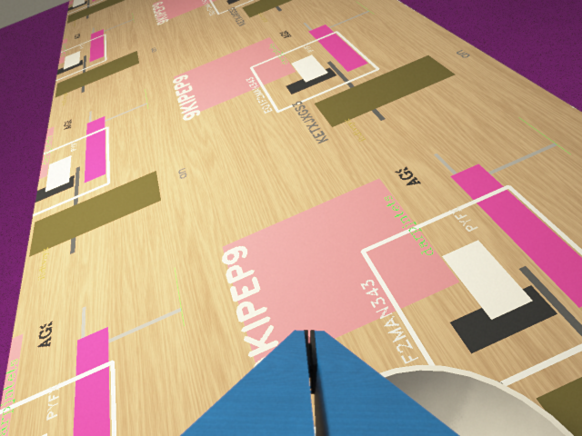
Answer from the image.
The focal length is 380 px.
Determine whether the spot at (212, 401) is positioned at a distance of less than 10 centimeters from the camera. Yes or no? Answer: No.
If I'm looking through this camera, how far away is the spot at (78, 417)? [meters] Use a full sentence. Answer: From the viewpoint of this photo, the spot at (78, 417) is 0.310 meters away.
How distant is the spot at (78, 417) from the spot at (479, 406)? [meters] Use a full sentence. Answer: The vector from the spot at (479, 406) to the spot at (78, 417) has a length of 0.302 meters.
